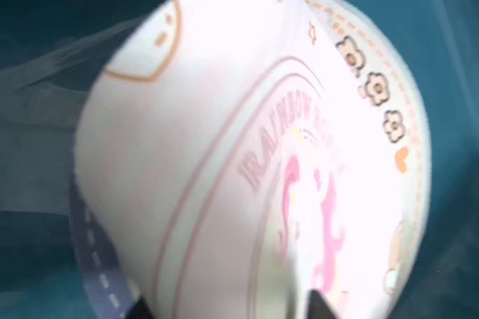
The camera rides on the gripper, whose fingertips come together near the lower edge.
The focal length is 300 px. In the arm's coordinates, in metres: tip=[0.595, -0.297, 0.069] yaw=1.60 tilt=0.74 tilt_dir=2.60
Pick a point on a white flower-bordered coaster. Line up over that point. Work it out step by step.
White flower-bordered coaster: pixel (382, 86)
Where the gripper would land: (244, 307)
Offset right in the image ~ 0.091 m
Offset up in the image ~ 0.083 m
Image right, in the arm's axes = (cos(yaw), sin(yaw)) = (cos(1.60), sin(1.60)) = (-0.029, 1.000)
Image up, in the arm's axes = (-sin(yaw), cos(yaw)) = (-1.000, -0.029)
Move = offset right * image right + offset up * image up = 0.091 * (-0.029, 1.000) + 0.083 * (-1.000, -0.029) = (-0.086, 0.089) m
Goal = tip + move = (0.595, -0.297) + (-0.086, 0.089) = (0.509, -0.208) m
Distance to move = sqrt((-0.086)**2 + 0.089**2) = 0.124 m
Lined up before moving (within 0.02 m)? 0.124 >= 0.02, so no
